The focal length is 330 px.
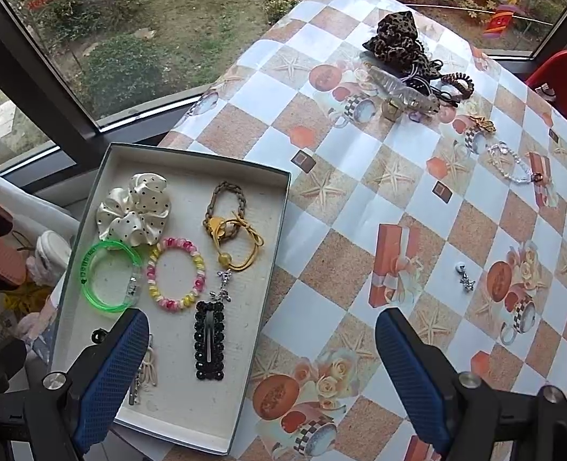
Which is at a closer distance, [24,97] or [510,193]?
[510,193]

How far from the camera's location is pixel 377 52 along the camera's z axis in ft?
1.32

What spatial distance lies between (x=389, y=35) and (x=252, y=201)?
0.31m

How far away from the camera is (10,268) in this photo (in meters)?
0.45

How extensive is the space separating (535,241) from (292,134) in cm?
36.9

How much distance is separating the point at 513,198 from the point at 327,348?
0.33 m

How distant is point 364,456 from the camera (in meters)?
0.29

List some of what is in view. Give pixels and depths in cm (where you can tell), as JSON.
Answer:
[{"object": "clear bead bracelet", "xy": [511, 163]}, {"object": "green bangle", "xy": [109, 276]}, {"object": "white dotted scrunchie", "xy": [133, 209], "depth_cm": 32.5}, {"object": "black beaded clip", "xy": [209, 340], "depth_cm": 30.8}, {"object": "small silver charm", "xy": [465, 277], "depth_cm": 34.6}, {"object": "leopard scrunchie", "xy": [398, 40], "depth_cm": 39.5}]

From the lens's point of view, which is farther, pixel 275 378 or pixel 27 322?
pixel 27 322

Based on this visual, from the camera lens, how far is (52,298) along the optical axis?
0.33 m

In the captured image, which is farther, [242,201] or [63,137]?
[63,137]

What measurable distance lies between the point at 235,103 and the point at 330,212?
0.596ft

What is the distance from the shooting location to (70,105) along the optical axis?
0.62 m

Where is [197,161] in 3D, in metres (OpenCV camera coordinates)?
(-0.092, -0.075, 0.341)

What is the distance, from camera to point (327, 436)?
296 millimetres

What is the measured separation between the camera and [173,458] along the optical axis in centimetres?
28.0

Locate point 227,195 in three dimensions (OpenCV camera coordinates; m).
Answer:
(-0.061, -0.038, 0.354)

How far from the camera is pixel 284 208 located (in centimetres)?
32.2
